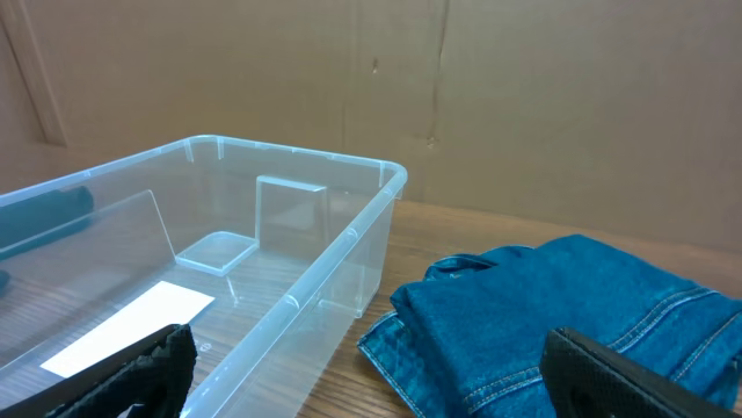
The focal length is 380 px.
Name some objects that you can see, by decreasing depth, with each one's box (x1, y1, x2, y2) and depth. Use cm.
- clear plastic bin: [0, 136, 407, 418], 46.6 cm
- blue denim garment: [358, 236, 742, 417], 25.9 cm

